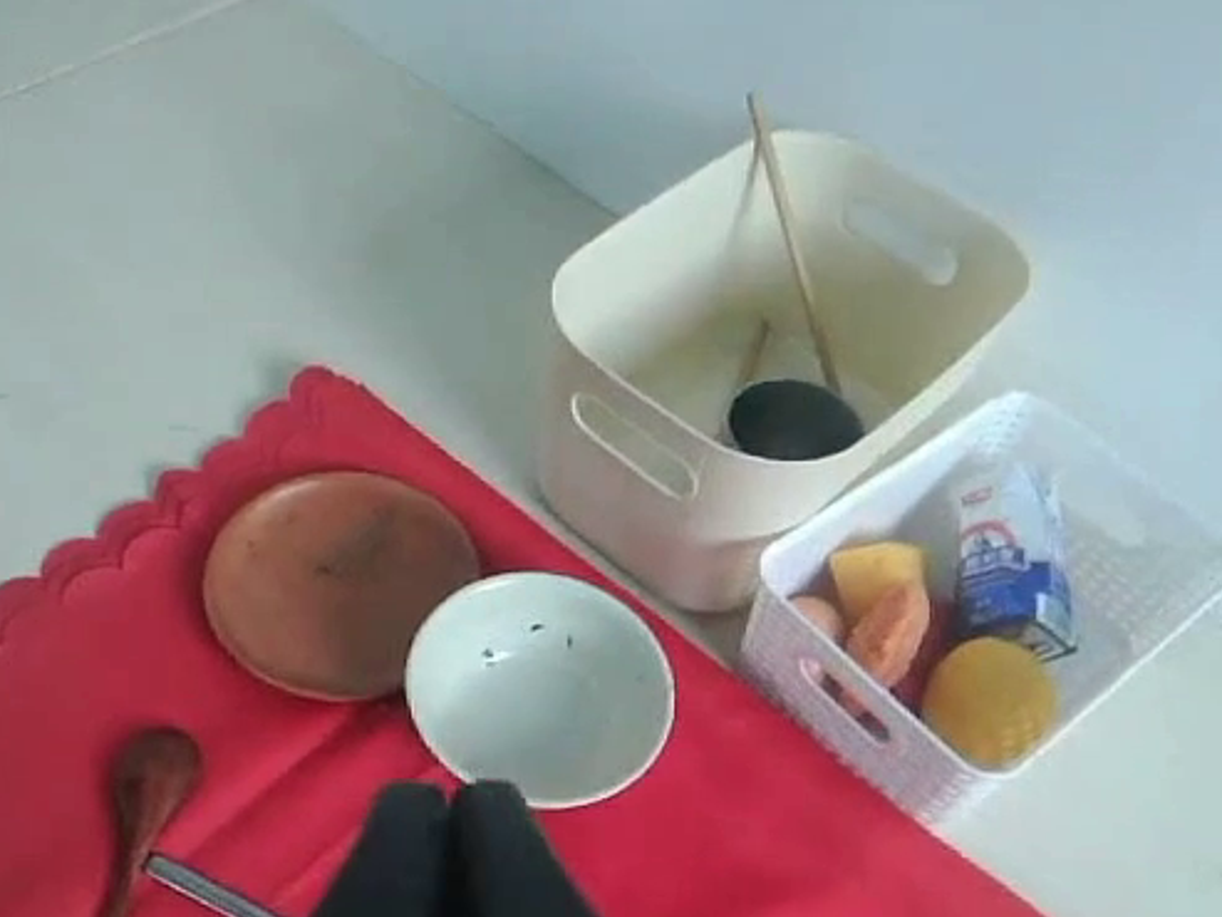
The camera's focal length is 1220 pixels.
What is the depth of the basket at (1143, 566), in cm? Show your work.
True size ≈ 22.1 cm
Edge pixels: (813, 733), (1120, 462)
Size in the image = √((1120 - 813)² + (733 - 462)²) = 409 px
Depth = focal length · true size / size in the image = 1220 · 22.1 / 409 = 65.9 cm
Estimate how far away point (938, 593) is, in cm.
66.4
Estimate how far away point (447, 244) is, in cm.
86.8
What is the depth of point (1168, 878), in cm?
59.7
